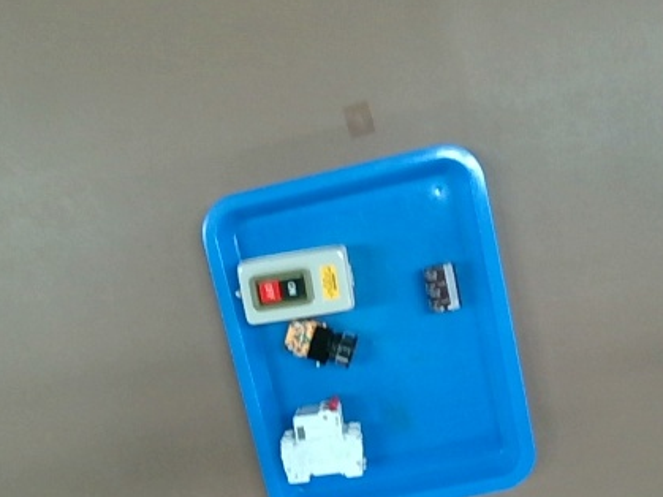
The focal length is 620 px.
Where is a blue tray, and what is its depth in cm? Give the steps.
Location: (429, 385)
Edge pixels: (235, 363), (508, 310)
Apparent span = √((508 − 235)² + (363 − 310)²) = 278 px
True span ≈ 26.2 cm
Distance from the camera = focal length × true span / apparent span = 620 × 26.2 / 278 = 58.4 cm
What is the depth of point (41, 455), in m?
0.652
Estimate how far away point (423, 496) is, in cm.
60.4
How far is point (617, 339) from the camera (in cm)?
59.5
